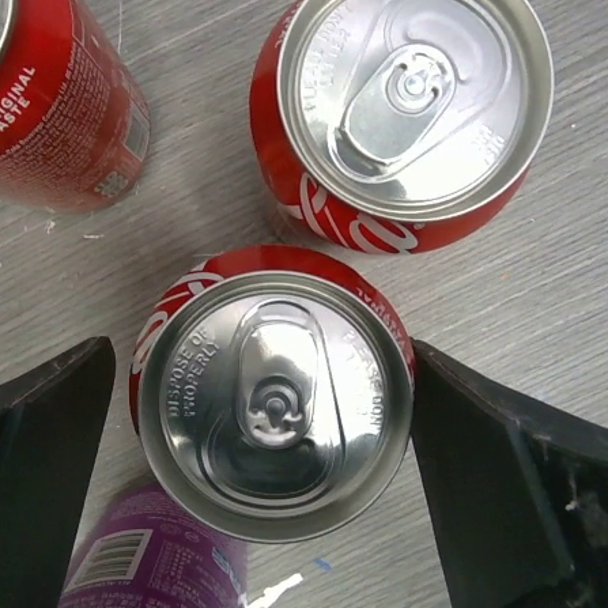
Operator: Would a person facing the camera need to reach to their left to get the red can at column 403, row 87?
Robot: Yes.
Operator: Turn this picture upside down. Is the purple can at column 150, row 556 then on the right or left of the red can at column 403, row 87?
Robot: Right.
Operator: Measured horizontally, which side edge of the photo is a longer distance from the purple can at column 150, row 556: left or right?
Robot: Right.
